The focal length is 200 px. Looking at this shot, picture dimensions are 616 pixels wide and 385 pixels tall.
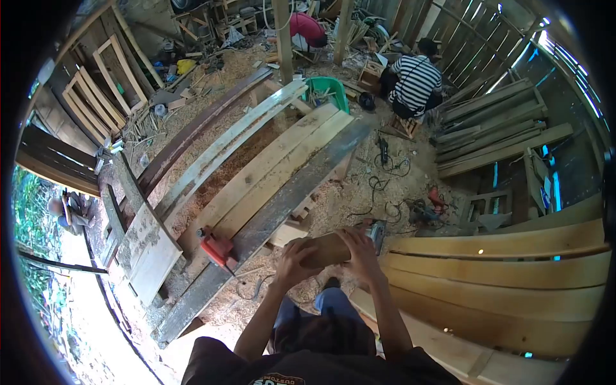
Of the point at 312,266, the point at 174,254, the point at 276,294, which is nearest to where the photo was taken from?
the point at 276,294

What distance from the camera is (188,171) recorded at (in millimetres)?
1032

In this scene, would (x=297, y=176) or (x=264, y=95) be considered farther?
(x=264, y=95)

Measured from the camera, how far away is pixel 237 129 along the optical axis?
111.7 cm

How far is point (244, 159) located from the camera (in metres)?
1.484

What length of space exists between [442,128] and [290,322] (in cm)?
234.2

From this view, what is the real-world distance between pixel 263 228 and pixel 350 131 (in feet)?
2.499

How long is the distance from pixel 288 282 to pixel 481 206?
177.7cm

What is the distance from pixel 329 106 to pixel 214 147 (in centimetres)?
80.6

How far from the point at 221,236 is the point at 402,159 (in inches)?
65.43

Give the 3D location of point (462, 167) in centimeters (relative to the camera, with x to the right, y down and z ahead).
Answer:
(141.5, -29.5, 150.3)

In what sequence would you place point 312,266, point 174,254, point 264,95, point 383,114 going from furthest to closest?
1. point 383,114
2. point 264,95
3. point 174,254
4. point 312,266

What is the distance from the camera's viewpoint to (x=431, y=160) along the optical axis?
180.1cm

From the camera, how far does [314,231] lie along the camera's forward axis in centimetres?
151.8

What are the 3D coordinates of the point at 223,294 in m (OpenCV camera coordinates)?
(-0.727, 0.762, 1.306)

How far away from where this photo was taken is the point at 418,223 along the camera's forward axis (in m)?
1.510

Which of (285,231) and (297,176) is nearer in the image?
(297,176)

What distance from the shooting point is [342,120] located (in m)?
1.192

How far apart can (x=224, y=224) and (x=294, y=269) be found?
2.159ft

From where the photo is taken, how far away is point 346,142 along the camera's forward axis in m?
1.138

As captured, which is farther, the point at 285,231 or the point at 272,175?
the point at 285,231

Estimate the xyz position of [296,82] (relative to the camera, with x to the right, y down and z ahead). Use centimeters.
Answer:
(-14.2, -87.9, 131.2)

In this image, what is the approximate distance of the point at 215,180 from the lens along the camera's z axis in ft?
4.768
